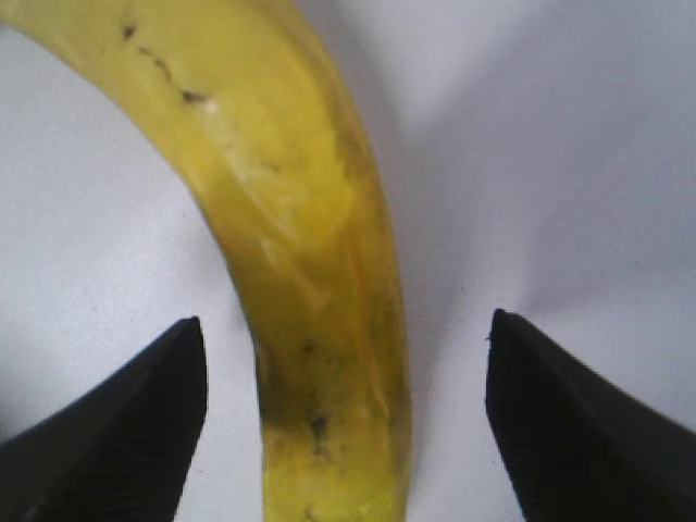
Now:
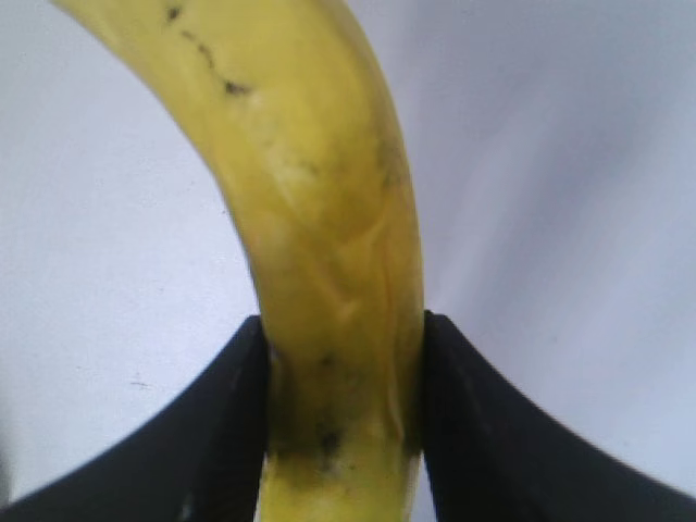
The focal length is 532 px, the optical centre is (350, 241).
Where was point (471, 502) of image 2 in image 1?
on the gripper
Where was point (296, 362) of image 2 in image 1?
moved
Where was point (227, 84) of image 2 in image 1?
moved
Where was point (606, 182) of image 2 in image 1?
out of view
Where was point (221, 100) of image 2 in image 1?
moved
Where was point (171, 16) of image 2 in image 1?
moved
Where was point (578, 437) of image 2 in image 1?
on the gripper
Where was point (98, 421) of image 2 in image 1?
out of view
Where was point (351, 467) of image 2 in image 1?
moved
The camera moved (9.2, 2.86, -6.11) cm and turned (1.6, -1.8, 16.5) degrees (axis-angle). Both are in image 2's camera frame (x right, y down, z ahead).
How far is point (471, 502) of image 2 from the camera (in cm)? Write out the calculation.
Match in image 1: it moves with the camera, so can't triangulate
Estimated depth ≈ 8.0 cm
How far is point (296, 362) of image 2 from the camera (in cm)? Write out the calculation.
Match in image 1: it moved, so can't triangulate
Estimated depth ≈ 9.6 cm
